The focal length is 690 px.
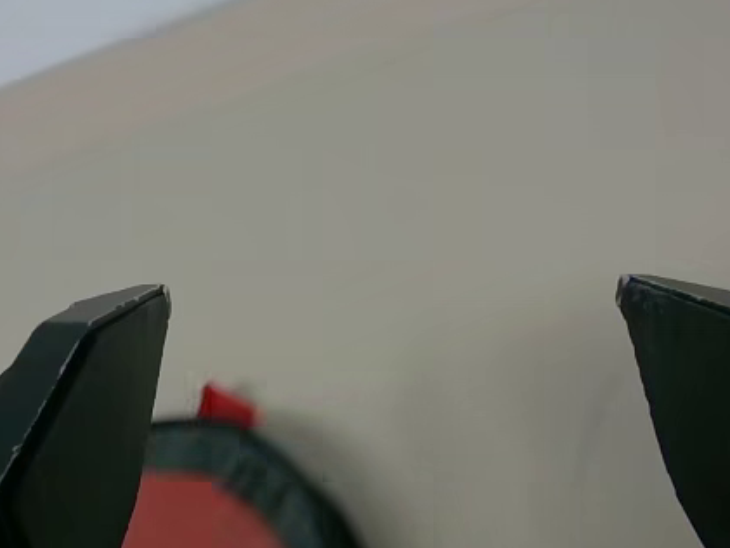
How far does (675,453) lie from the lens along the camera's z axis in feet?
0.306

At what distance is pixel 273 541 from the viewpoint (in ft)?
0.687

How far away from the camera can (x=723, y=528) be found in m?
0.084

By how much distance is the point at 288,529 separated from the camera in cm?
21.0

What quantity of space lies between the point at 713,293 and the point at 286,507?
6.21 inches

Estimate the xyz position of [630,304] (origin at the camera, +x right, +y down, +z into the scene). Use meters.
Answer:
(0.039, 0.004, 0.104)

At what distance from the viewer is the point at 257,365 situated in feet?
0.827

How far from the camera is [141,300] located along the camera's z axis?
92 mm

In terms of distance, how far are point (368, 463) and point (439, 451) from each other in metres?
0.023

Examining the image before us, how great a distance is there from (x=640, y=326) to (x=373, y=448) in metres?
0.129

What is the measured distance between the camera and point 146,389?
0.302 ft

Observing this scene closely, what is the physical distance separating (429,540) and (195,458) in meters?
0.087

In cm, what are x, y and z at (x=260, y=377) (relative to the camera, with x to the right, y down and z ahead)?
(-3.8, 3.7, 24.8)

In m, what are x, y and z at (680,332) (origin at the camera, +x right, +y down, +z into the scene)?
(0.040, 0.007, 0.091)

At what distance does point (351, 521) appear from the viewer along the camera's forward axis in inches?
8.09

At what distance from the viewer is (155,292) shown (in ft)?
0.328
